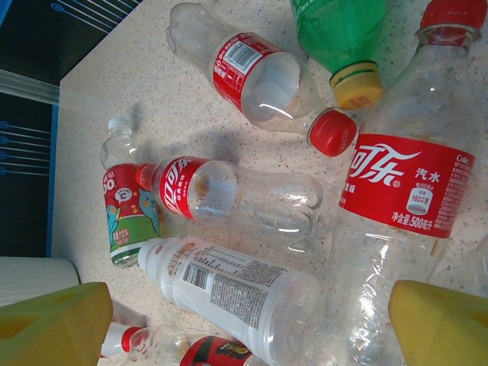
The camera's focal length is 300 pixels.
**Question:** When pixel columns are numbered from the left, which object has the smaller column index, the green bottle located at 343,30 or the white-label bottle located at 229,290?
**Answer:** the white-label bottle

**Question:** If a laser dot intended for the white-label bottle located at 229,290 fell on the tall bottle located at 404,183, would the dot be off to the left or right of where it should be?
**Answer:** right

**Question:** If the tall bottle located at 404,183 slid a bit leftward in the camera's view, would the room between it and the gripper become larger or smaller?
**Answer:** smaller

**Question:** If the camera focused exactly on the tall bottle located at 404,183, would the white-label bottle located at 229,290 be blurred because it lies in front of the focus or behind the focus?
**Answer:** behind the focus

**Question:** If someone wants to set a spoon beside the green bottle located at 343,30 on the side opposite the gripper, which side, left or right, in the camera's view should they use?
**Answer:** right

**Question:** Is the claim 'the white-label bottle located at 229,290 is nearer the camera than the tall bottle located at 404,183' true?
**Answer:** no

